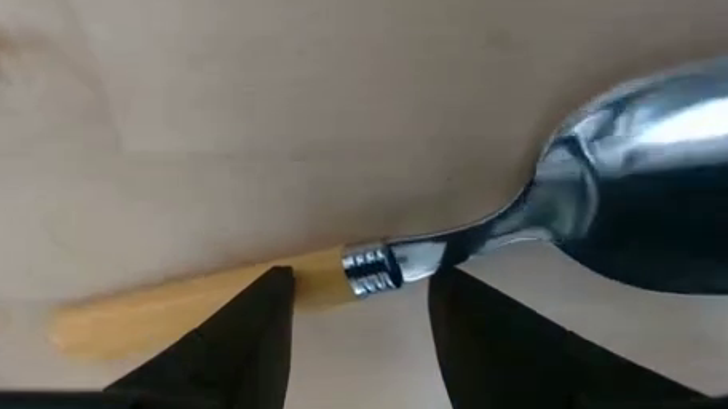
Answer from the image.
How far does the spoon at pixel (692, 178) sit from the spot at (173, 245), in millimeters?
100mm
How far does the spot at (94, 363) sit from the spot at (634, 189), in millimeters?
142mm
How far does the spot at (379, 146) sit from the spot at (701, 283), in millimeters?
64mm
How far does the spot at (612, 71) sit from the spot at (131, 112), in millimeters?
84mm
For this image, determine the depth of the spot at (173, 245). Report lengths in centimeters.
11.4cm
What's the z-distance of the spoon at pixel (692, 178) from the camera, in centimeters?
9.0cm
